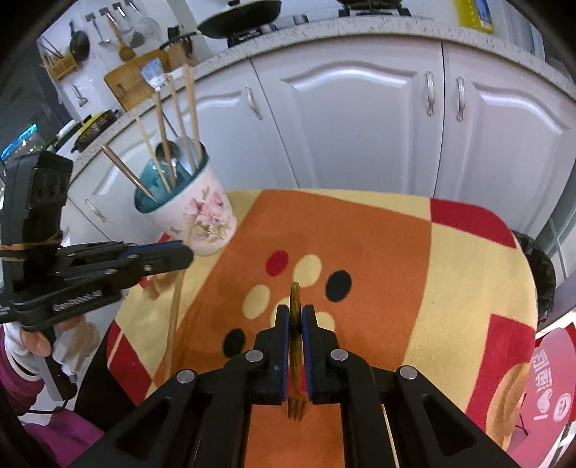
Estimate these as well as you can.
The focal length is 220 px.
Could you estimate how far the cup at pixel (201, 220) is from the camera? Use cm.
Its depth is about 26.1 cm.
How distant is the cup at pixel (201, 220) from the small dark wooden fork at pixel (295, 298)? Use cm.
Approximately 18.8 cm.
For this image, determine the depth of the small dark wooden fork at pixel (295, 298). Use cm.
Approximately 13.0 cm.
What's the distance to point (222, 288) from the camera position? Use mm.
Its depth is about 271 mm.
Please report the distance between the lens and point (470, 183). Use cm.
It's roughly 42.6 cm from the lens.
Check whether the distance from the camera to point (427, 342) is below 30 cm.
yes
